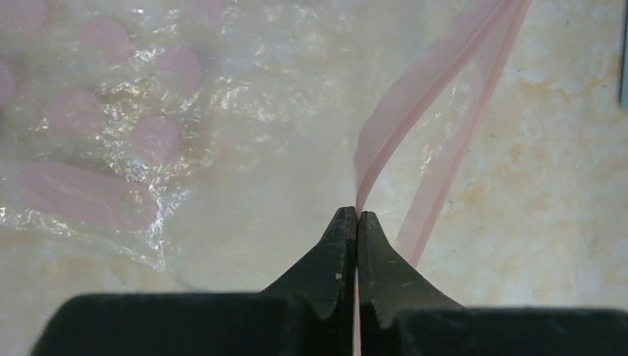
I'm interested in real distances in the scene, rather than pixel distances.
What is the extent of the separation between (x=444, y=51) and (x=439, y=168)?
82mm

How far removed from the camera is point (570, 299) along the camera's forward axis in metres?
0.34

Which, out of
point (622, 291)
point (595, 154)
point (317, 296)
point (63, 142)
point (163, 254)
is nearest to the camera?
point (317, 296)

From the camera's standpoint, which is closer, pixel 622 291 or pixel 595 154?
pixel 595 154

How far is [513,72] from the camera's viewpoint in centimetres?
29.3

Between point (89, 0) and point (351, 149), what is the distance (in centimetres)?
17.3

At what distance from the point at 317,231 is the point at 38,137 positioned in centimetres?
17.1

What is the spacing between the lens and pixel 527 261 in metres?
0.32

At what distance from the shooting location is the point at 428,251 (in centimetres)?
30.5

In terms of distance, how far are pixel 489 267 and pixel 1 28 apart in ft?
1.14

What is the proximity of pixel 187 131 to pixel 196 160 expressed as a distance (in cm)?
1.8

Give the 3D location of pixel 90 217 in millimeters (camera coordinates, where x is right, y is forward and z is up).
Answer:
(-130, 257, -23)

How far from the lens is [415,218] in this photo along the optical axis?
0.979 feet

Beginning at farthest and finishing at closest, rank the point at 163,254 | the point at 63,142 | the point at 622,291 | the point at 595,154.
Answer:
the point at 622,291 > the point at 595,154 > the point at 163,254 > the point at 63,142

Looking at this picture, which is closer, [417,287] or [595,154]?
[417,287]

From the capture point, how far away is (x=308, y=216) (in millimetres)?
282

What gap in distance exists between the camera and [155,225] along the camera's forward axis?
265 mm

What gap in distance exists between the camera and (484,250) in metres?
0.31

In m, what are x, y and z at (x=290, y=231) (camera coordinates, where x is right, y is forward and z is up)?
(-0.015, 0.282, -0.036)

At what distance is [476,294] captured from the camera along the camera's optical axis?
1.048 ft

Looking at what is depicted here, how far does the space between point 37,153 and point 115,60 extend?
0.07 meters

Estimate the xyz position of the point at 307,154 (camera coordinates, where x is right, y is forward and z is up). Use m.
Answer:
(-0.003, 0.275, 0.016)
